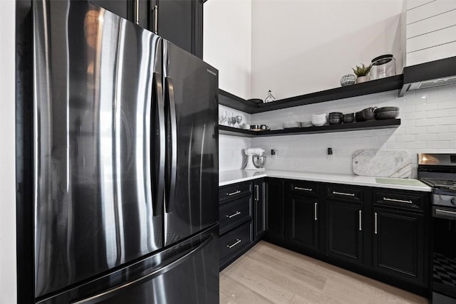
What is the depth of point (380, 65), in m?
2.098
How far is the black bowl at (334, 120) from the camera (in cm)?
239.6
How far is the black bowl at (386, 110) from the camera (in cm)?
204.7
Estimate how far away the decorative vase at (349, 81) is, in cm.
227.5
